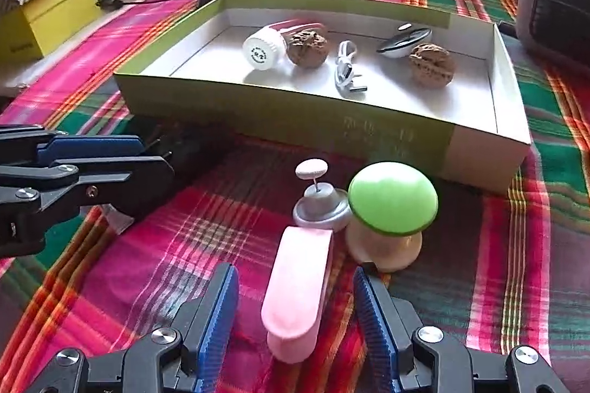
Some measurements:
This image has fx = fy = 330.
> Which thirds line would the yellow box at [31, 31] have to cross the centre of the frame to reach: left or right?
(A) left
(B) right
(B) right
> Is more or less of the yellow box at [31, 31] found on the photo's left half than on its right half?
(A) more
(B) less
(A) more
